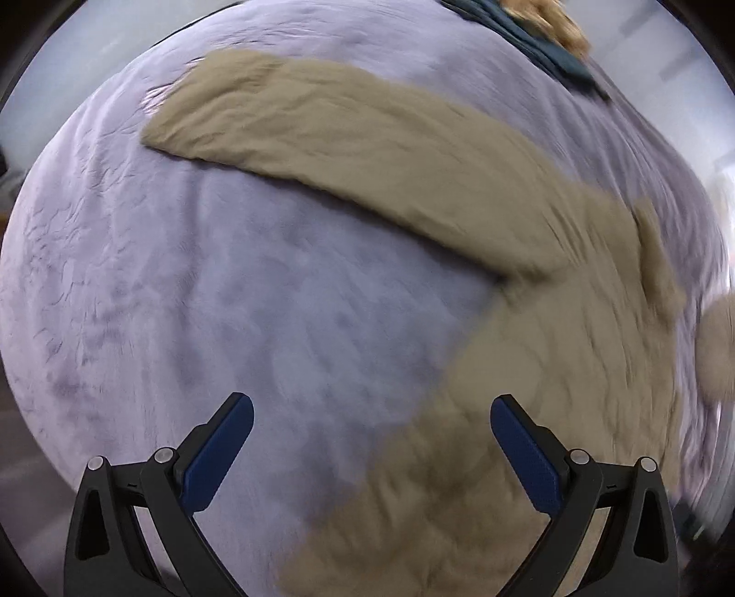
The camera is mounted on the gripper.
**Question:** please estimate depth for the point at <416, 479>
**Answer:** I'd say 15.7 cm.

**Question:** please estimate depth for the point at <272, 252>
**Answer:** I'd say 17.9 cm.

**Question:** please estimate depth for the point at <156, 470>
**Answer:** I'd say 5.5 cm.

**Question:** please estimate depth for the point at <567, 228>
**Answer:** I'd say 21.1 cm.

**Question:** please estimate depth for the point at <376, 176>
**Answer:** I'd say 20.3 cm.

